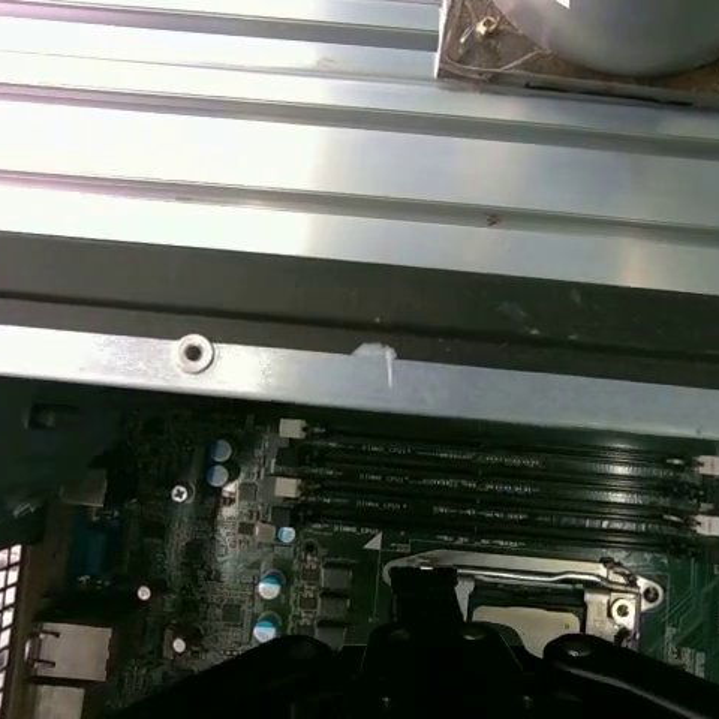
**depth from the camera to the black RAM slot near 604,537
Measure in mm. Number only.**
217

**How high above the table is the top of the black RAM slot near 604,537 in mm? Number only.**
31

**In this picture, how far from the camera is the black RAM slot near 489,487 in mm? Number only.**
219

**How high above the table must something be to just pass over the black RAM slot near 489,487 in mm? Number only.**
31

